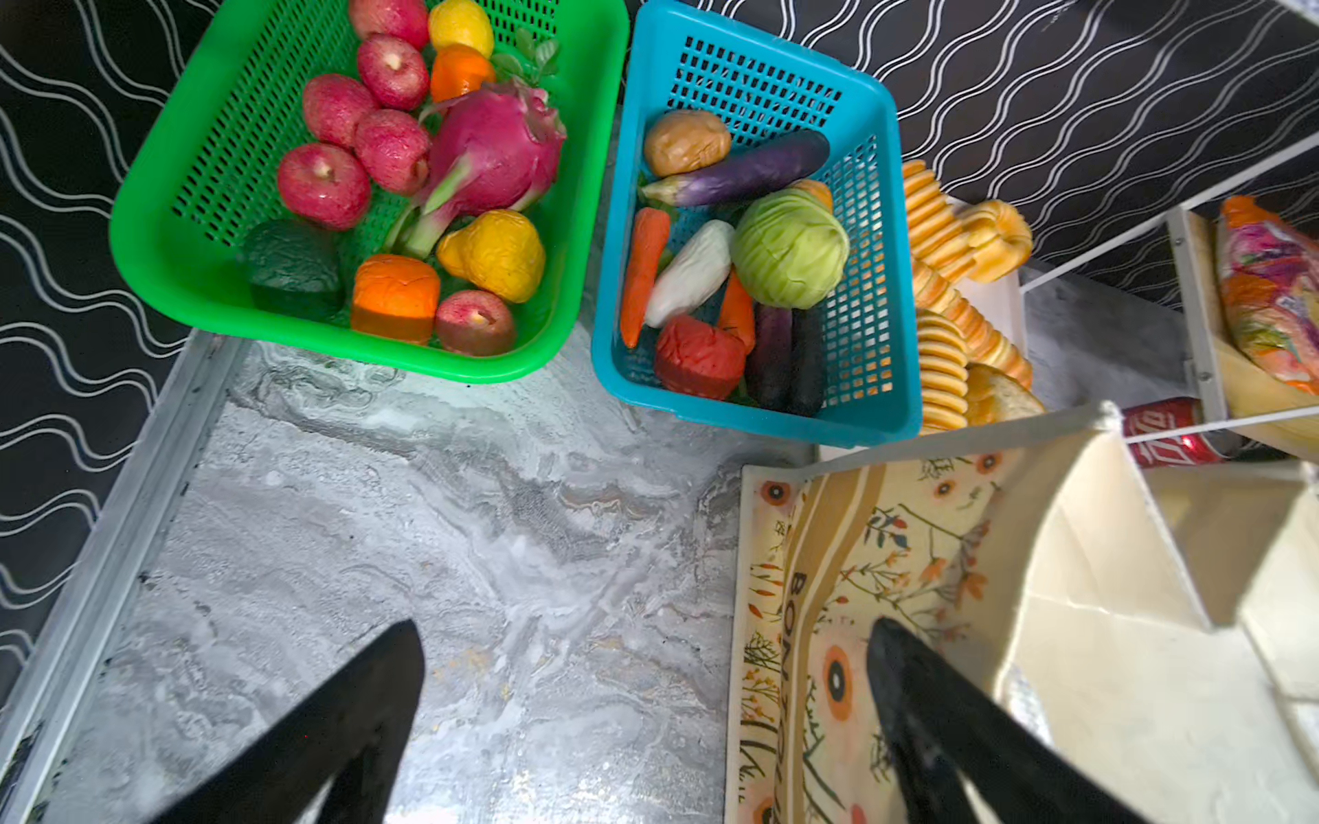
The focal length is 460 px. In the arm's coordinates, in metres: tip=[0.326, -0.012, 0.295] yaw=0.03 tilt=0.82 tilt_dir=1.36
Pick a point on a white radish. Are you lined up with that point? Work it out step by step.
White radish: pixel (689, 275)
Going straight down, the gripper lands at: (553, 580)
Error right in the image ≈ 0.100 m
Error up in the image ≈ 0.232 m
Image right, in the arm's axes = (cos(yaw), sin(yaw)) = (cos(0.03), sin(0.03)) = (1.000, 0.030)
Image up, in the arm's axes = (-sin(yaw), cos(yaw)) = (-0.030, 1.000)
Move = error right * image right + error up * image up = 0.100 * (1.000, 0.030) + 0.232 * (-0.030, 1.000) = (0.093, 0.235) m
Goal = tip + move = (0.326, -0.012) + (0.093, 0.235) = (0.419, 0.223) m
Length of the move = sqrt(0.093^2 + 0.235^2) = 0.253 m
Lined up (within 0.02 m)? 0.253 >= 0.02, so no
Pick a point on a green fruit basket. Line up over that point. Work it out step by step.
Green fruit basket: pixel (584, 179)
Going straight down, the gripper lands at: (553, 580)
Error right in the image ≈ 0.002 m
Error up in the image ≈ 0.266 m
Image right, in the arm's axes = (cos(yaw), sin(yaw)) = (cos(0.03), sin(0.03)) = (1.000, 0.030)
Image up, in the arm's axes = (-sin(yaw), cos(yaw)) = (-0.030, 1.000)
Move = error right * image right + error up * image up = 0.002 * (1.000, 0.030) + 0.266 * (-0.030, 1.000) = (-0.006, 0.266) m
Goal = tip + move = (0.326, -0.012) + (-0.006, 0.266) = (0.320, 0.254) m
Length of the move = sqrt((-0.006)^2 + 0.266^2) = 0.266 m
Lined up to begin with (within 0.02 m)? 0.266 >= 0.02, so no
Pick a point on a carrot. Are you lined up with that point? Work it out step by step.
Carrot: pixel (643, 272)
Going straight down, the gripper lands at: (553, 580)
Error right in the image ≈ 0.058 m
Error up in the image ≈ 0.225 m
Image right, in the arm's axes = (cos(yaw), sin(yaw)) = (cos(0.03), sin(0.03)) = (1.000, 0.030)
Image up, in the arm's axes = (-sin(yaw), cos(yaw)) = (-0.030, 1.000)
Move = error right * image right + error up * image up = 0.058 * (1.000, 0.030) + 0.225 * (-0.030, 1.000) = (0.051, 0.227) m
Goal = tip + move = (0.326, -0.012) + (0.051, 0.227) = (0.377, 0.215) m
Length of the move = sqrt(0.051^2 + 0.227^2) = 0.233 m
Lined up (within 0.02 m)? 0.233 >= 0.02, so no
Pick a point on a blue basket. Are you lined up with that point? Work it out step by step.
Blue basket: pixel (881, 213)
Going straight down, the gripper lands at: (553, 580)
Error right in the image ≈ 0.276 m
Error up in the image ≈ 0.293 m
Image right, in the arm's axes = (cos(yaw), sin(yaw)) = (cos(0.03), sin(0.03)) = (1.000, 0.030)
Image up, in the arm's axes = (-sin(yaw), cos(yaw)) = (-0.030, 1.000)
Move = error right * image right + error up * image up = 0.276 * (1.000, 0.030) + 0.293 * (-0.030, 1.000) = (0.267, 0.301) m
Goal = tip + move = (0.326, -0.012) + (0.267, 0.301) = (0.593, 0.289) m
Length of the move = sqrt(0.267^2 + 0.301^2) = 0.402 m
Lined up (within 0.02 m)? 0.402 >= 0.02, so no
